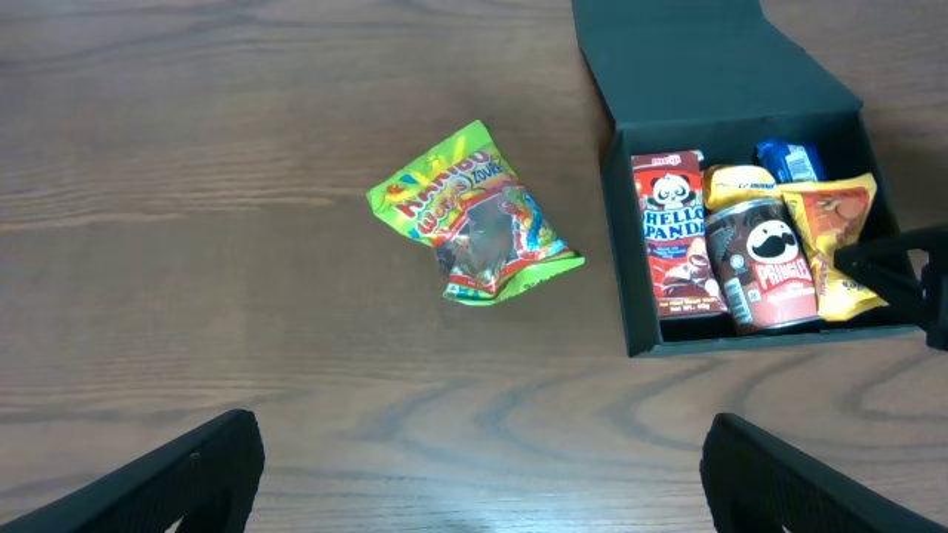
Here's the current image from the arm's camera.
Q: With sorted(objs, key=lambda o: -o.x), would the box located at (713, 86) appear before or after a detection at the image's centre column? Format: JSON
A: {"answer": "before"}
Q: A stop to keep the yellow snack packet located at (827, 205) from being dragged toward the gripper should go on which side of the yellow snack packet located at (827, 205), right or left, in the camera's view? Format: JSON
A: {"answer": "left"}
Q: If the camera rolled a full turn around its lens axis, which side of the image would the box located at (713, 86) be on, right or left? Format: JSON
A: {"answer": "right"}
